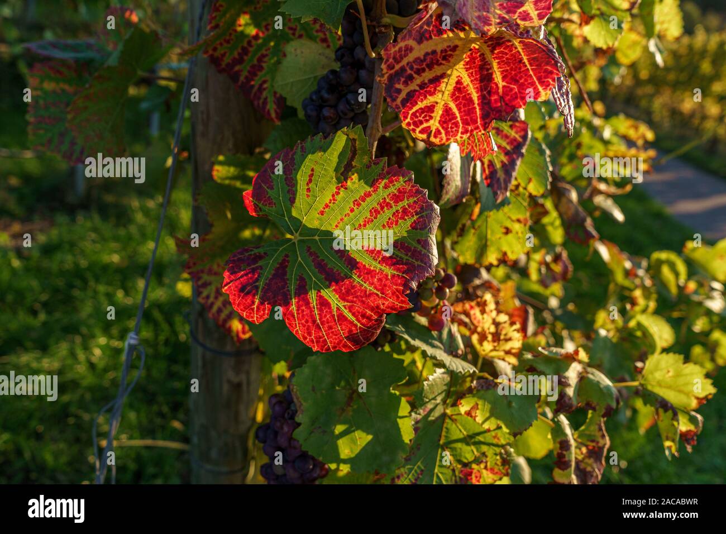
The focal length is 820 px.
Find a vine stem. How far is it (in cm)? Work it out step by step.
Position in the image: (377, 97)
Edge pixels: (371, 154), (388, 26)
Size in pixels = √((388 - 371)² + (154 - 26)²) = 129 px
Real size ≈ 9.4 cm
Depth = focal length × real size / size in pixels = 820 × 9.4 / 129 = 59.8 cm
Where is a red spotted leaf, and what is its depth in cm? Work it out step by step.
Position in the image: (334, 242)
Edge pixels: (290, 329), (380, 159)
Size in pixels = √((380 - 290)² + (329 - 159)²) = 192 px
Real size ≈ 13.1 cm
Depth = focal length × real size / size in pixels = 820 × 13.1 / 192 = 55.9 cm
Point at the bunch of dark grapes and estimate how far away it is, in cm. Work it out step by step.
Position in the image: (286, 446)
Edge pixels: (271, 395), (296, 483)
Size in pixels = √((296 - 271)² + (483 - 395)²) = 91 px
Real size ≈ 8.3 cm
Depth = focal length × real size / size in pixels = 820 × 8.3 / 91 = 74.8 cm
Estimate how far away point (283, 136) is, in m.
0.700
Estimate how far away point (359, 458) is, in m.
0.652
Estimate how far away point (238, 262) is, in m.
0.567
